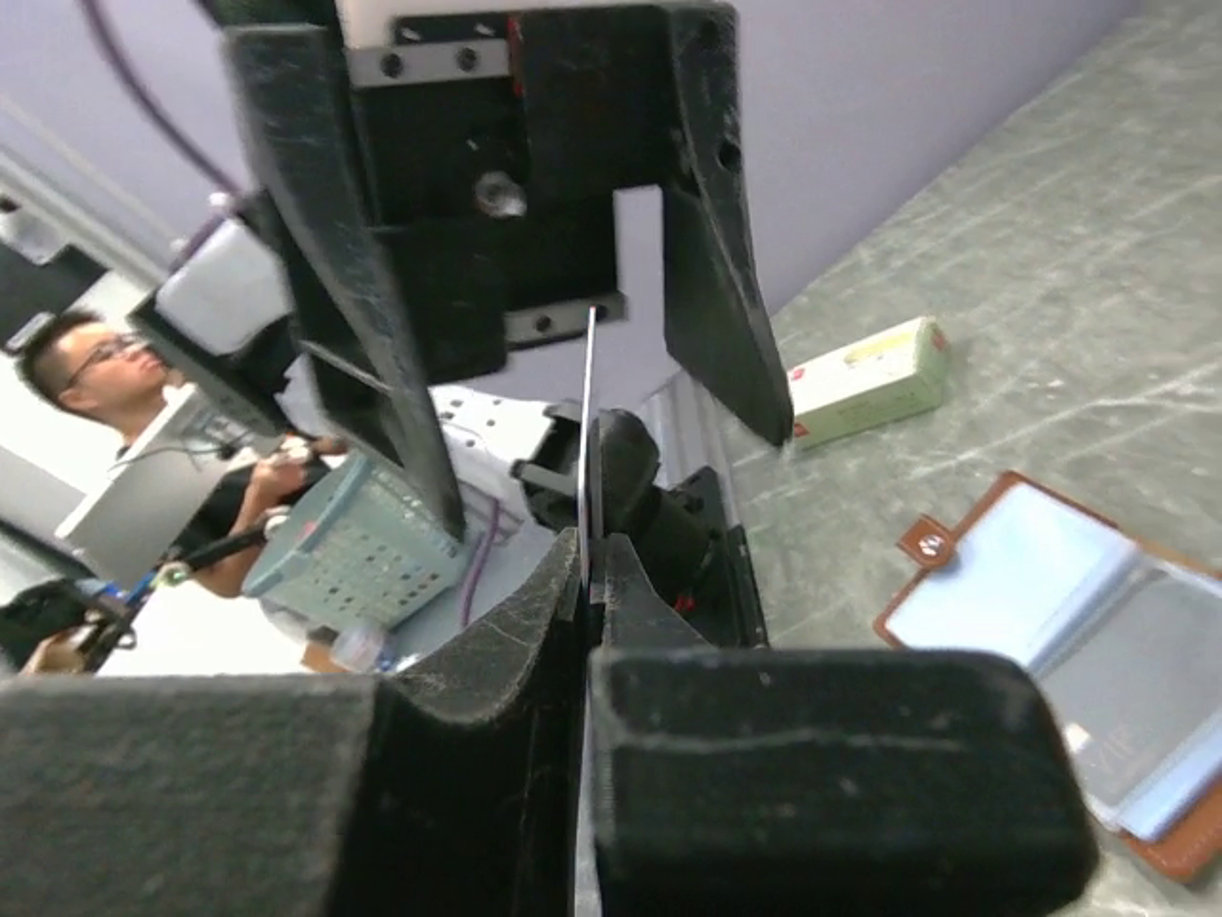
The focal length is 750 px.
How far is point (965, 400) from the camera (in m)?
0.45
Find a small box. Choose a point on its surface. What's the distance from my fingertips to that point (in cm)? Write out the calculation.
Where the fingertips would meet: at (609, 538), depth ≈ 14.9 cm
Small box: at (881, 381), depth ≈ 47.0 cm
Ahead = object depth - fingertip depth = 47.0 - 14.9 = 32.1 cm
Right of the fingertips ≈ 16.3 cm
Down from the fingertips ≈ -6.2 cm
Distance = sqrt(ahead^2 + right^2 + down^2) = sqrt(32.1^2 + 16.3^2 + (-6.2)^2) = 36.5 cm
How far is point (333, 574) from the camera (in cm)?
85.9
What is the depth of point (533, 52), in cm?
19.4
